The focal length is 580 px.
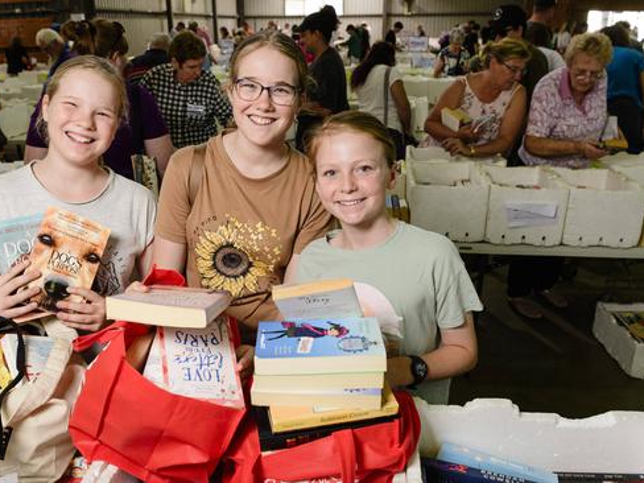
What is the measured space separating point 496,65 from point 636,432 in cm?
242

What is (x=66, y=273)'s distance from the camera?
1289 millimetres

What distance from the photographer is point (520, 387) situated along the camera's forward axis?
322cm

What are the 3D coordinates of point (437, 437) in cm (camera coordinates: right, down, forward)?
(25, 43, 129)

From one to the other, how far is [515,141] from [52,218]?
3.07m

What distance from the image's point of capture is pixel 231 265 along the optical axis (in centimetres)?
156

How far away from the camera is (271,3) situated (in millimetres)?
26842

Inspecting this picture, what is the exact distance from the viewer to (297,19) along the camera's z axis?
26.3 meters

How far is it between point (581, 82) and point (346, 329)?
9.25 ft

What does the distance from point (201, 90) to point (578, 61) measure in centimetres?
211

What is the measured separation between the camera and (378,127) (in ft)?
4.60

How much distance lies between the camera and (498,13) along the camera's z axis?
4.10 meters

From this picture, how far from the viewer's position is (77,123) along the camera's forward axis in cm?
141

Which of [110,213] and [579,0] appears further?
[579,0]

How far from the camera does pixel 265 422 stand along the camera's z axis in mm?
1018

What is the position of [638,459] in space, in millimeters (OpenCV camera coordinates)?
(694, 481, 1323)

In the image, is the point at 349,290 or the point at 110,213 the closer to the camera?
the point at 349,290

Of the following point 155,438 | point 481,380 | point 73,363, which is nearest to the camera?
point 155,438

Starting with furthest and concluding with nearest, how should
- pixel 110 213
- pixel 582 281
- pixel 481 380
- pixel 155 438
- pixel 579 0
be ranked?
pixel 579 0
pixel 582 281
pixel 481 380
pixel 110 213
pixel 155 438

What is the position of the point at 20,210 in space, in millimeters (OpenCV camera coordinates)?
(-768, -79, 1432)

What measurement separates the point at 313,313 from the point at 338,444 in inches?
8.9

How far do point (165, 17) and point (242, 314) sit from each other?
21353 millimetres

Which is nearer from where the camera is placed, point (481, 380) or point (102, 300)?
point (102, 300)
